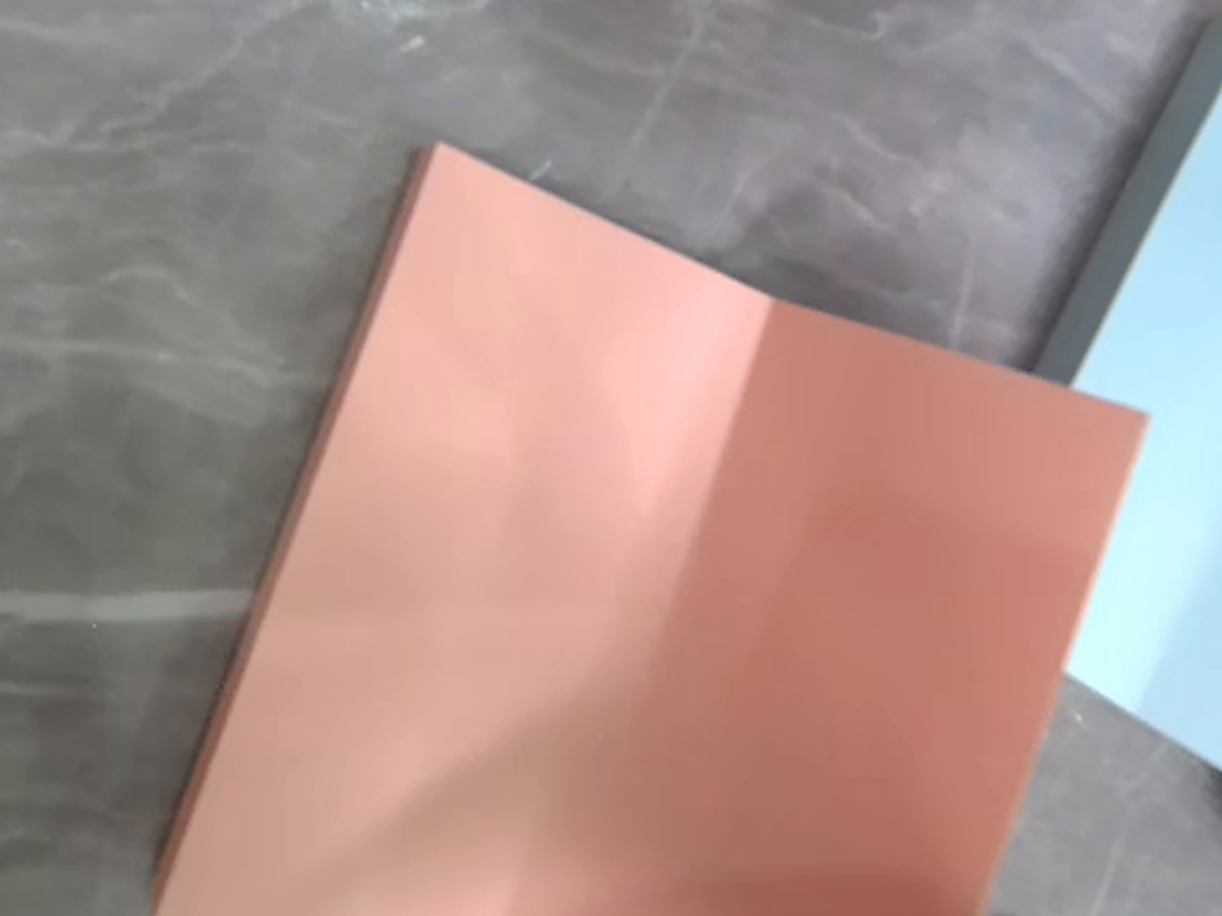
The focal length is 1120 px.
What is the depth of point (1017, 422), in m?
0.104
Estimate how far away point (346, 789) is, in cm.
11.3
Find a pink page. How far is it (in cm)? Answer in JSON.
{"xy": [642, 684], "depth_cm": 11.9}
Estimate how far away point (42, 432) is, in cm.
10.7
